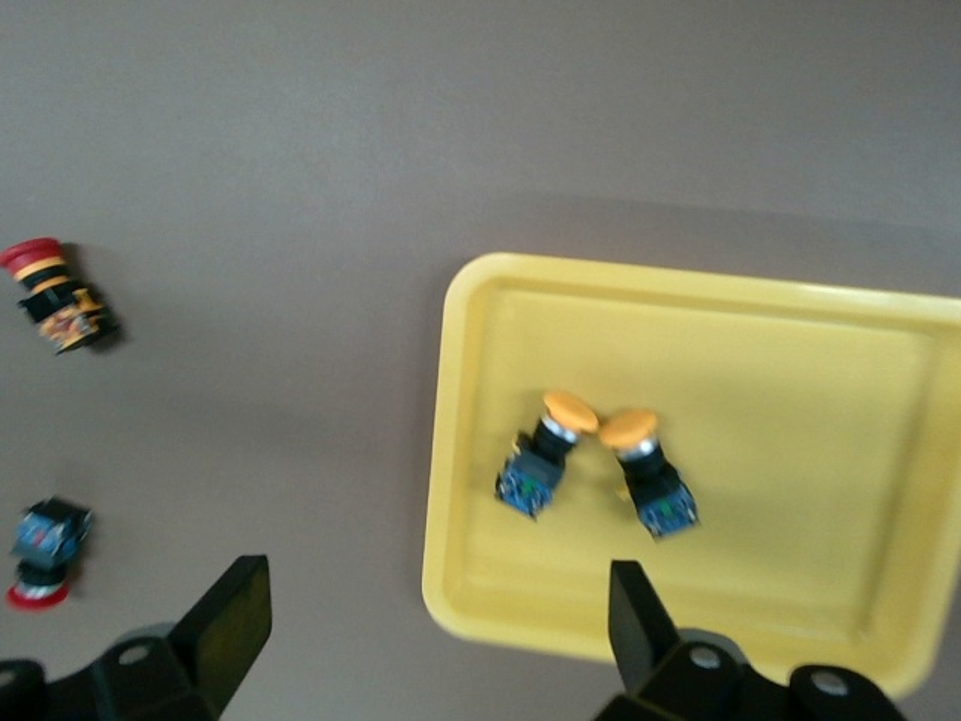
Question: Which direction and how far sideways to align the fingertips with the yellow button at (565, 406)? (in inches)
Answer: Right by 2.6 inches.

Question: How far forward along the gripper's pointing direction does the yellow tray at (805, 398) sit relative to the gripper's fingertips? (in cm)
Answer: 20.9 centimeters.

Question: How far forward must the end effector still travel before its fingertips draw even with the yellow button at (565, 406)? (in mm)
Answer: 213 millimeters.

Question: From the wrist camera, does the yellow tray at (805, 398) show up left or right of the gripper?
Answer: Right.

